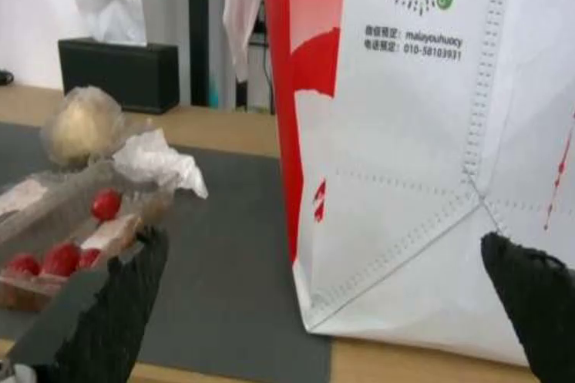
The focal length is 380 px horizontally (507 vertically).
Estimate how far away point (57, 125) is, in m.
0.492
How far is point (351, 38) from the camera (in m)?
0.231
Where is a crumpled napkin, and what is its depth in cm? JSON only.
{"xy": [157, 162], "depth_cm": 47.3}
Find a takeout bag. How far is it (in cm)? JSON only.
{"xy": [477, 158], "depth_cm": 23.4}
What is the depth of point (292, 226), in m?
0.302
